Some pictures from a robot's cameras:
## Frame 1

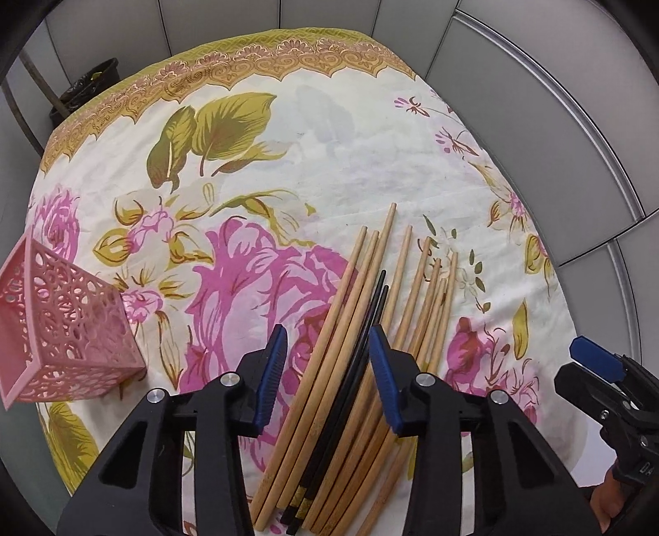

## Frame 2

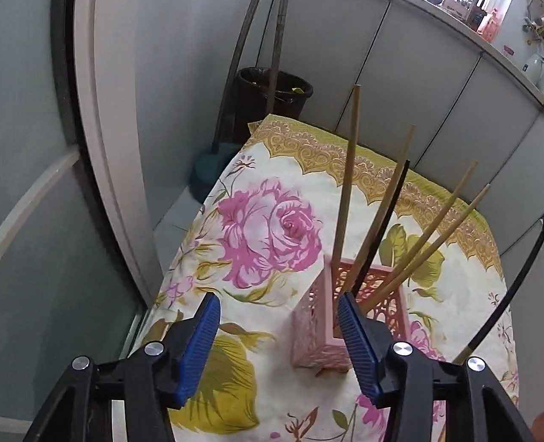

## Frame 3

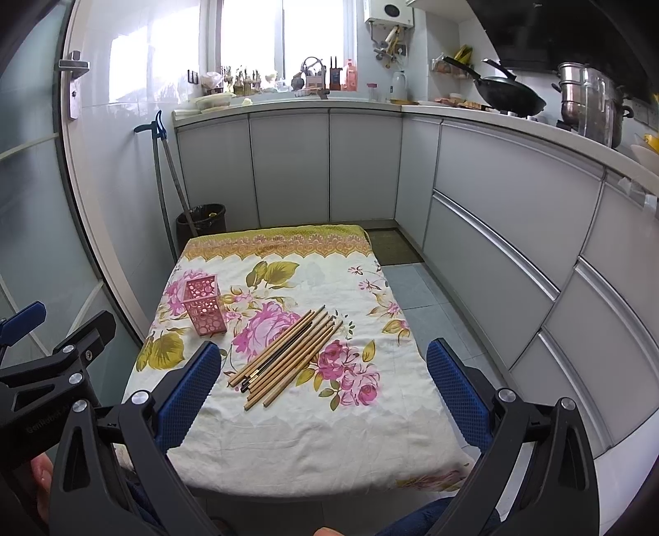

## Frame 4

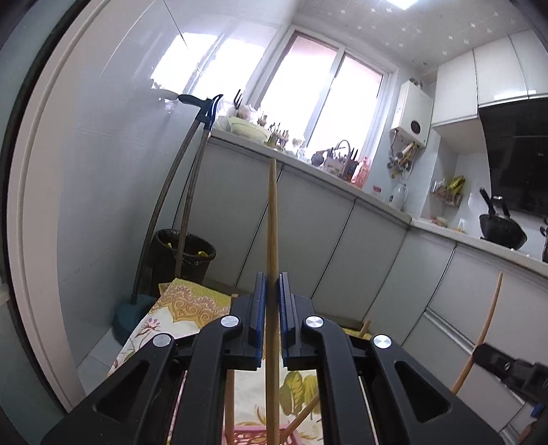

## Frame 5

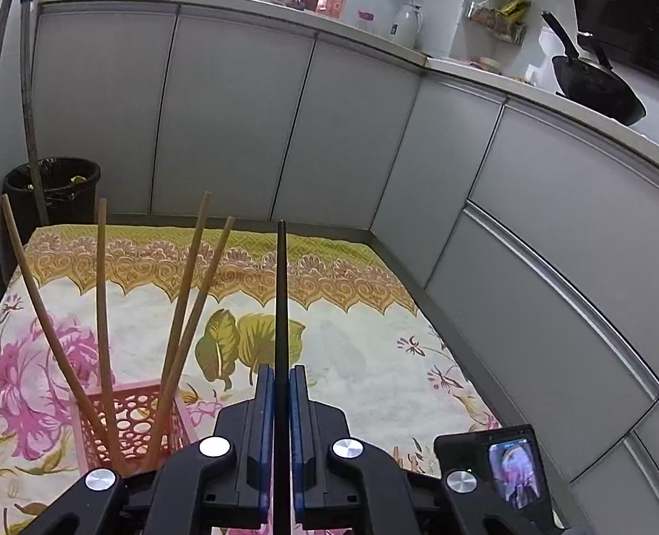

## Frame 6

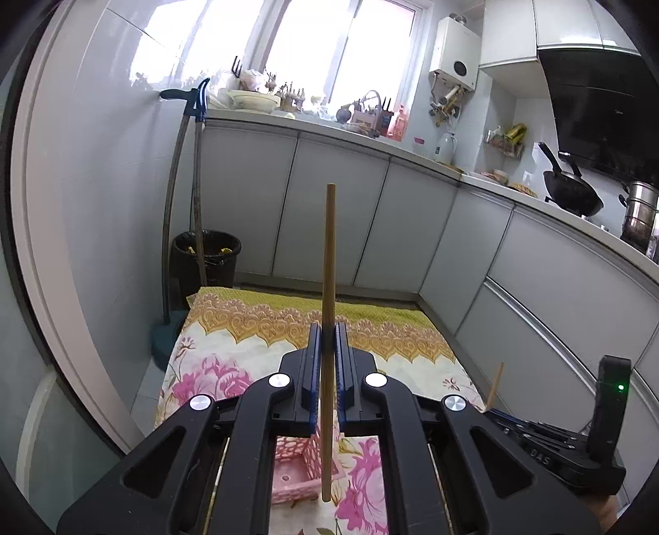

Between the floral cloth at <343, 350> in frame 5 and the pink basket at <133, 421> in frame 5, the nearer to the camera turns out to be the pink basket.
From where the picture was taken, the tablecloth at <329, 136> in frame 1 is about 21.2 cm away.
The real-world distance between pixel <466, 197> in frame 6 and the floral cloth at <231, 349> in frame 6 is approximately 116.6 cm.
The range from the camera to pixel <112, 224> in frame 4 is 45.0 cm.
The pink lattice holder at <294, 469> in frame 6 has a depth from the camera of 25.6 cm.
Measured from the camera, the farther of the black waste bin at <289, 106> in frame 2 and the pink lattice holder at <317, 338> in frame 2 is the black waste bin.
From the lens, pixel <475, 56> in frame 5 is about 138.5 cm away.
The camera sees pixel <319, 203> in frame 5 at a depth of 127.7 cm.
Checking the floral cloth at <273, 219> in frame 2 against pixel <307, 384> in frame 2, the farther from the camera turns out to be the floral cloth at <273, 219> in frame 2.
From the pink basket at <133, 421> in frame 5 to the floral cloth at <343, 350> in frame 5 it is 28.4 cm.
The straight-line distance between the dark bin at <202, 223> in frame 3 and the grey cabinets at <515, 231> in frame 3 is 119.2 cm.
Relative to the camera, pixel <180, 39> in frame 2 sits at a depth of 41.4 cm.
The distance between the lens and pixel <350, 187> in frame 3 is 135.8 cm.
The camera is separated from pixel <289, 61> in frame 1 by 25.1 cm.
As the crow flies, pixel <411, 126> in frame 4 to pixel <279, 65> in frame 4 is 123.3 cm.
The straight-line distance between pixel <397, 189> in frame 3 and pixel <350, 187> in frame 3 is 28.6 cm.
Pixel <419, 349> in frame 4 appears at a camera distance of 69.5 cm.
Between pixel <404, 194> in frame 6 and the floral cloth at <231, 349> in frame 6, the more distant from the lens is pixel <404, 194> in frame 6.
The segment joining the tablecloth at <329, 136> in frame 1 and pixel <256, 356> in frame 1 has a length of 20.0 cm.
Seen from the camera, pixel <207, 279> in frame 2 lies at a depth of 27.7 cm.
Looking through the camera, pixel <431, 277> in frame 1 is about 17.9 cm away.
